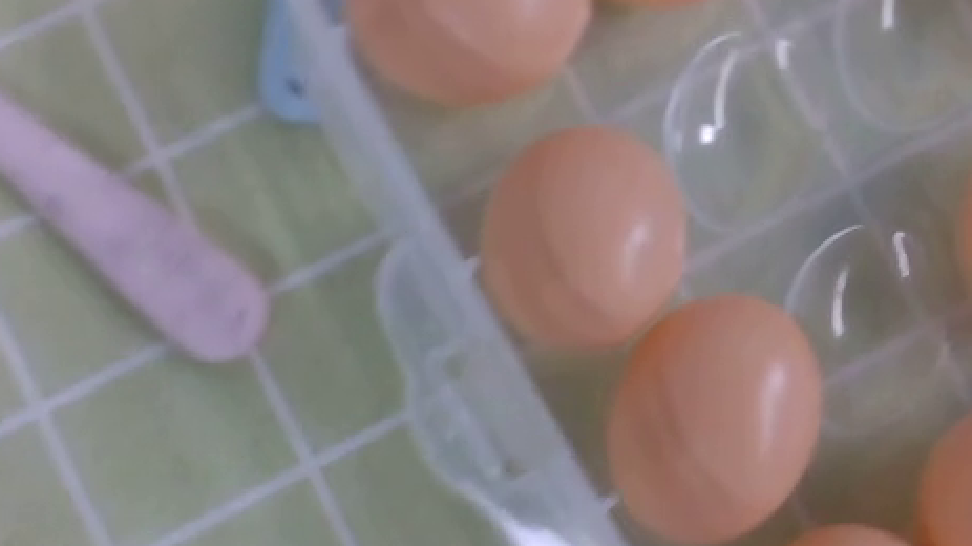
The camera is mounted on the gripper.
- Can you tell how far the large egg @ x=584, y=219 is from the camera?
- Approximately 25.4 cm.
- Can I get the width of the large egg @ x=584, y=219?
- roughly 4.1 cm
